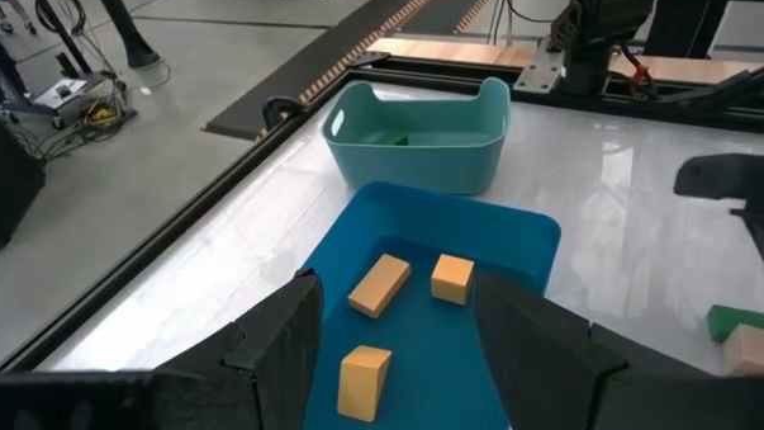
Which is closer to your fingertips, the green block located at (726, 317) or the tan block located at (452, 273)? For the green block located at (726, 317) versus the tan block located at (452, 273), the item nearer the tool tip is the tan block.
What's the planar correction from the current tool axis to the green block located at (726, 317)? To line the gripper up with the green block located at (726, 317) in its own frame, it should move 26.9 cm to the right and 12.5 cm down.
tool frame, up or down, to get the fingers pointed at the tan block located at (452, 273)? In the gripper's own frame, pointing straight at the tan block located at (452, 273) requires the gripper to move down.
